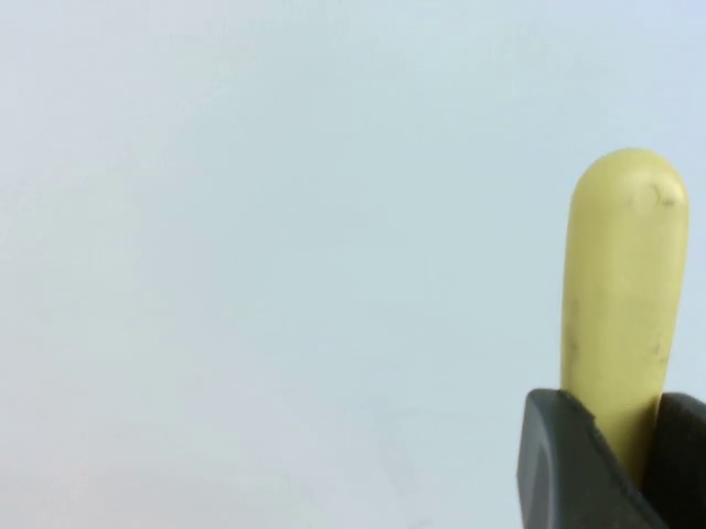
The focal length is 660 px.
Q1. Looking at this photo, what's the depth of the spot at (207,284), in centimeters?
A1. 28.3 cm.

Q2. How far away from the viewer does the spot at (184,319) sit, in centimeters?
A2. 28.2 cm.

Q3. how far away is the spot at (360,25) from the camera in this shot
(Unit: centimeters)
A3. 26.4 cm.

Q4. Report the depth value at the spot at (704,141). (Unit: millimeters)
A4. 313 mm.

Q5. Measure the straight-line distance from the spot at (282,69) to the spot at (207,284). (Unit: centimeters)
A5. 9.4 cm.

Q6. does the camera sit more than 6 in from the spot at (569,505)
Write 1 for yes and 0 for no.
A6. 0

